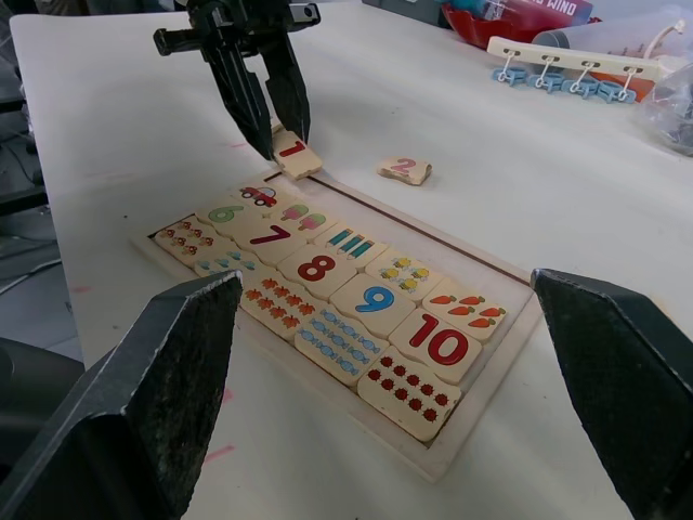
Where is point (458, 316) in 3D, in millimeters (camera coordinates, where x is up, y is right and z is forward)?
(-29, 54, 202)

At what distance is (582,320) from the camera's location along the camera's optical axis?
0.081 m

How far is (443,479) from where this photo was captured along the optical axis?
14.7 cm

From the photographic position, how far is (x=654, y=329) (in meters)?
0.066

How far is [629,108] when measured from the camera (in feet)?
1.435

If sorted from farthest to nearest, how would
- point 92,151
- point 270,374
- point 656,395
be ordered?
point 92,151, point 270,374, point 656,395

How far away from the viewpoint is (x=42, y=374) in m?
0.339

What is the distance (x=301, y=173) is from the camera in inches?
11.23

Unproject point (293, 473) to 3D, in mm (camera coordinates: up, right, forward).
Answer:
(-76, -18, 146)

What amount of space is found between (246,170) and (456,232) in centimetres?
15.3

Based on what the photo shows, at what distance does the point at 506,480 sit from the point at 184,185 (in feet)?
0.817

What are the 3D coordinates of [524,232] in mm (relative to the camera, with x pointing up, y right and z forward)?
(14, 112, 261)

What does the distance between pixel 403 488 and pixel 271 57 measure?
0.278 metres

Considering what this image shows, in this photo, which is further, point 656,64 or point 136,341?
point 656,64

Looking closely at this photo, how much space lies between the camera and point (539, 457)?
154 mm

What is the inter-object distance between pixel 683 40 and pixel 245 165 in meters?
0.560

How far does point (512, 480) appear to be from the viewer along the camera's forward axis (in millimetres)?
147

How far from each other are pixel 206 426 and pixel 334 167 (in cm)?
25.2

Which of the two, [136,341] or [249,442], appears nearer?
[136,341]

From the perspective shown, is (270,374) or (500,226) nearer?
(270,374)

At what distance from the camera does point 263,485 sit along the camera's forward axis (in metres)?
0.142

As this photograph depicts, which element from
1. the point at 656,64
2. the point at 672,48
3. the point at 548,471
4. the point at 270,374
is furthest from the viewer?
the point at 672,48

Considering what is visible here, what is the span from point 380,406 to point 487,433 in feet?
0.139
